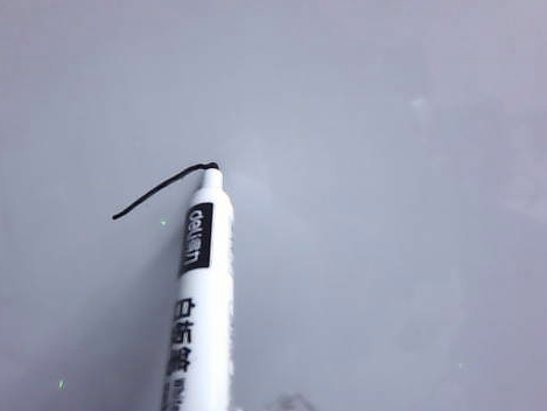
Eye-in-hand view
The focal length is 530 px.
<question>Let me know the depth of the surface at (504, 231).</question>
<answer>I'd estimate 0.180 meters.</answer>
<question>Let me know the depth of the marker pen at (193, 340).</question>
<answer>I'd estimate 0.115 meters.</answer>
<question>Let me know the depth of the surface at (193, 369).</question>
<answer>I'd estimate 0.109 meters.</answer>
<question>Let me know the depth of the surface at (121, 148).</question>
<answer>I'd estimate 0.195 meters.</answer>
